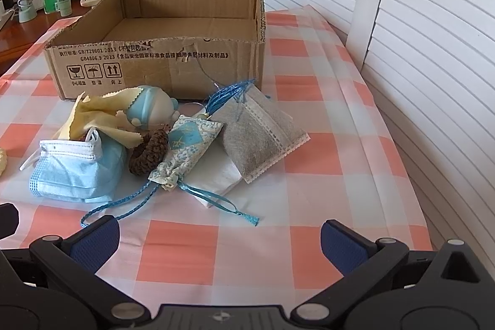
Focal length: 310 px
1. Taking min over x of the image's centre point and the blue face mask, which would be picked, the object or the centre?
Options: the object | the centre
the object
2. In this photo, which way should my eyes move to go from the blue face mask to the grey pouch, right or left?
Options: left | right
right
3. Suppose the frame gets spun around a half turn. Would the dark brown scrunchie then be to the left or right of the grey pouch?
Options: right | left
right
4. Moving sideways, through which edge could the cardboard box at pixel column 151, row 21 leave the frame only after the longer trip: right or left?
Options: left | right
right
